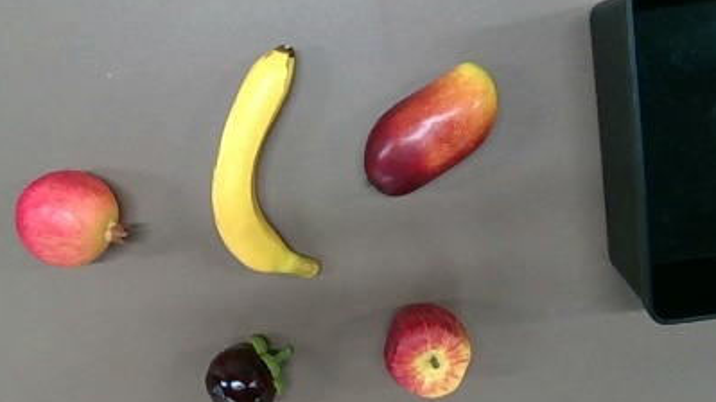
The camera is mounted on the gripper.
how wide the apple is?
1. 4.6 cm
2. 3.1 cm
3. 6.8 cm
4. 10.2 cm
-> 3. 6.8 cm
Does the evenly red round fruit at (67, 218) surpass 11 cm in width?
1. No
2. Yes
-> 1. No
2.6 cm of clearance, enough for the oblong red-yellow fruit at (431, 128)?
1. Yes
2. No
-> 2. No
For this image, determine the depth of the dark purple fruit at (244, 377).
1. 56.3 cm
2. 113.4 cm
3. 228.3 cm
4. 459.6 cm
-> 1. 56.3 cm
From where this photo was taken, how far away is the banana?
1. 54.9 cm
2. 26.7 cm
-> 1. 54.9 cm
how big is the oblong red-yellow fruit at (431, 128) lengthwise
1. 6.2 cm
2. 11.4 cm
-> 2. 11.4 cm
